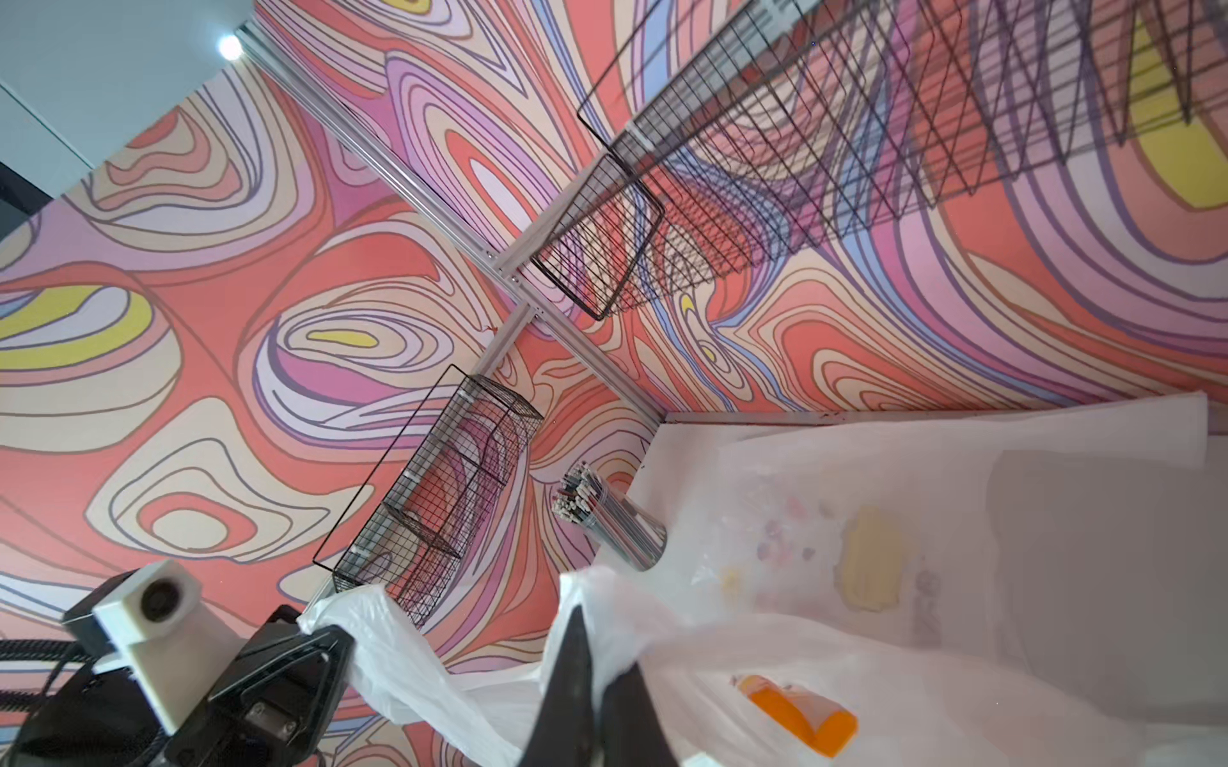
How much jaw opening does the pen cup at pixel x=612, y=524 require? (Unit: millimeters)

The pen cup at pixel x=612, y=524: about 80 mm.

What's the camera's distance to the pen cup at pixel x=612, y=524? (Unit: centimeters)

Somewhere near 67.3 cm.

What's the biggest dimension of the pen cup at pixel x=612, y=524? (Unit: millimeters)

Somewhere around 200 mm.

